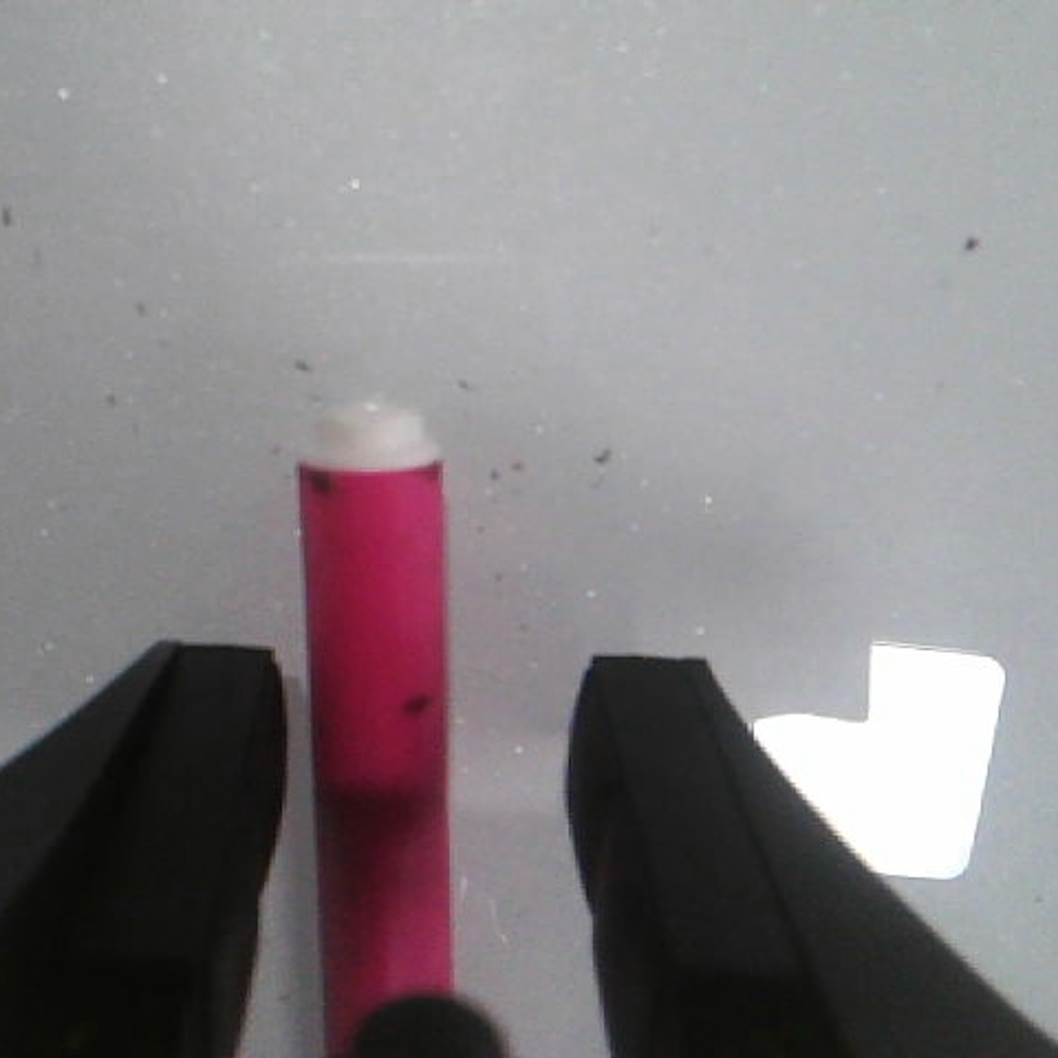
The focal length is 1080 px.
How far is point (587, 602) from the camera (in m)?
0.127
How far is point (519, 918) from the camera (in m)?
0.132
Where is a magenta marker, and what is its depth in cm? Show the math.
Position in the image: (371, 474)
Edge pixels: (366, 404), (395, 996)
Size in the image = √((395 − 366)² + (996 − 404)²) = 593 px
True size ≈ 6.7 cm
Depth = focal length × true size ÷ size in the image = 1080 × 6.7 ÷ 593 = 12.2 cm
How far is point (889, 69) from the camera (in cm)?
11.9
